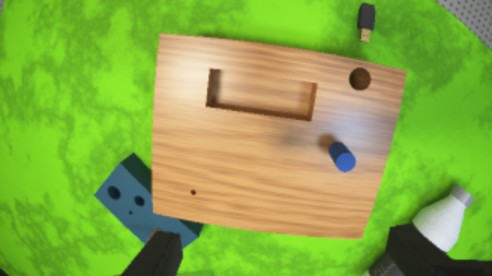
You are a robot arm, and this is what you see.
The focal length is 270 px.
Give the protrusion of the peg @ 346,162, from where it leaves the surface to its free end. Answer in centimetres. 2.4 centimetres
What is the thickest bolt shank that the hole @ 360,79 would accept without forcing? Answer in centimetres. 1.7 centimetres
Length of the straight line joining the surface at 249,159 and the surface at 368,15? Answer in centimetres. 16.6 centimetres
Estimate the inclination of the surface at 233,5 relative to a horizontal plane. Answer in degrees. 0 deg
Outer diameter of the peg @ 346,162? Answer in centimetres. 1.4 centimetres
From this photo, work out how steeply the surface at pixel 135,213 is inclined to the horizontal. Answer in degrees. 1 deg
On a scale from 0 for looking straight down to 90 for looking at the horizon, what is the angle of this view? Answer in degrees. 17 deg
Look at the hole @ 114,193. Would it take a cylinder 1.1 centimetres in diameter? yes
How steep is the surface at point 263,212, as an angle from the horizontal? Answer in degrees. 0 deg
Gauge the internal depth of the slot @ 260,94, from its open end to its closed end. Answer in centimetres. 2.1 centimetres
